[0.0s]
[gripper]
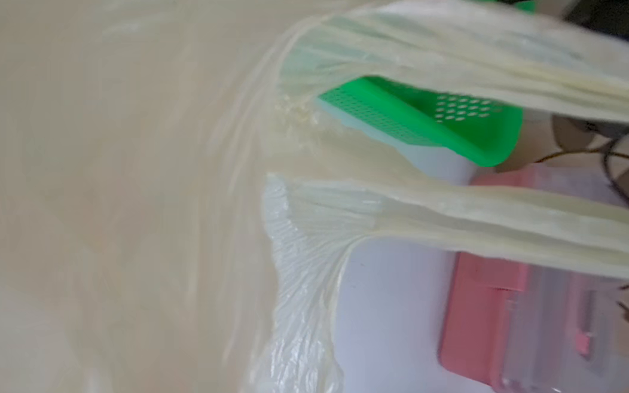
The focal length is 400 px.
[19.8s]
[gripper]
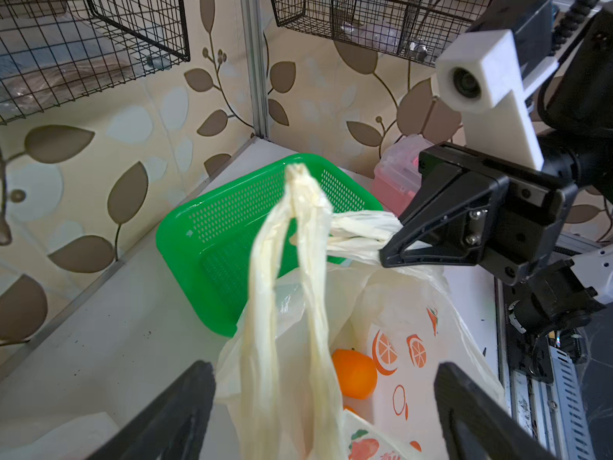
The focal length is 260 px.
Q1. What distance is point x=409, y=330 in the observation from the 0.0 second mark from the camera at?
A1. about 0.526 meters

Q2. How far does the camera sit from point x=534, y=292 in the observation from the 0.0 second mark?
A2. about 0.521 meters

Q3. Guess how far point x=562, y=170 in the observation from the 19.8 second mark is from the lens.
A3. about 0.167 meters

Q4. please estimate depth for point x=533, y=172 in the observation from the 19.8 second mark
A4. about 0.154 meters

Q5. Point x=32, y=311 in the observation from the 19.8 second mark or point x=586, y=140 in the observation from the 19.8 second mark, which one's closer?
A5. point x=586, y=140 in the observation from the 19.8 second mark

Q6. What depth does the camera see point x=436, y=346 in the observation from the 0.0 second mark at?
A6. about 0.559 meters

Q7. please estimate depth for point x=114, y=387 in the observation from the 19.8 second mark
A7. about 0.397 meters

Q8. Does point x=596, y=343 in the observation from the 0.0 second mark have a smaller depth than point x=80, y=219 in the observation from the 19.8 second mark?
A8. nope

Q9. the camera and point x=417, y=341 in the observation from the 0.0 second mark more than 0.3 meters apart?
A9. yep

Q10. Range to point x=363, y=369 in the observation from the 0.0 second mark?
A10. about 0.467 meters

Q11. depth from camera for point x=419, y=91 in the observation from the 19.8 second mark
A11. about 0.581 meters

